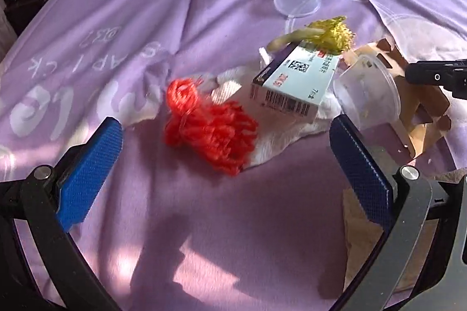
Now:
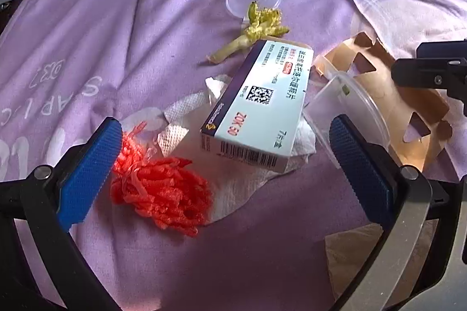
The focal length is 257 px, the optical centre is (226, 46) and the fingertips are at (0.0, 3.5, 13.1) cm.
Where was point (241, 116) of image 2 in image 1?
[284, 76]
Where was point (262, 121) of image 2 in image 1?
[300, 81]
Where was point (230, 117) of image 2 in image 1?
[275, 75]
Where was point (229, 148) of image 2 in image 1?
[273, 96]
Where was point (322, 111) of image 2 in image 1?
[347, 84]
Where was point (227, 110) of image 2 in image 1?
[273, 71]
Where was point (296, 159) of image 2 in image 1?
[325, 121]
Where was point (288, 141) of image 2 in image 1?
[319, 96]
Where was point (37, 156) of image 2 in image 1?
[82, 104]
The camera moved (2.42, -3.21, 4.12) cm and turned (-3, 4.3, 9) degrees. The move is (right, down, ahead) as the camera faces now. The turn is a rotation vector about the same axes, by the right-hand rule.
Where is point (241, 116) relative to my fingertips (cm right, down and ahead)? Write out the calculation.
Same point in image 1: (284, 76)
Lens distortion: small
With the camera's turn undone = (284, 76) rotated by (3, -4.3, -9) degrees = (267, 54)
Parallax in y = 54 - 116 = -62 px
Pixels from centre = 54 - 46 = 8 px
Depth = (focal length * move down - pixels from centre * move ahead) / parallax = (257 * (-3.21) - 8 * 4.12) / (-62) = (-824.97 - 32.96) / (-62) = -857.93 / (-62) = 13.8 cm
Right of the camera = (x - centre x) * depth / focal length = (241 - 226) * 13.8 / 257 = 0.8 cm
Down from the camera = (y - centre y) * depth / focal length = (116 - 46) * 13.8 / 257 = 3.8 cm
Offset = (right, down, depth) - fingertips = (0.8, 3.8, 13.8) - (0.0, 3.5, 13.1) = (0.8, 0.3, 0.7) cm
Between the fingers? maybe
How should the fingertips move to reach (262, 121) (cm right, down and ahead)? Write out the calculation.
Same point in image 1: (300, 81)
Lens distortion: small
With the camera's turn undone = (300, 81) rotated by (3, -4.3, -9) degrees = (283, 57)
Parallax in y = 57 - 121 = -64 px
Pixels from centre = 57 - 46 = 11 px
Depth = (focal length * move down - pixels from centre * move ahead) / parallax = (257 * (-3.21) - 11 * 4.12) / (-64) = (-824.97 - 45.32) / (-64) = -870.29 / (-64) = 13.6 cm
Right of the camera ≈ 2.0 cm
Down from the camera ≈ 4.1 cm
Offset = (right, down, depth) - fingertips = (2.0, 4.1, 13.6) - (0.0, 3.5, 13.1) = (2.0, 0.6, 0.5) cm
Between the fingers? maybe
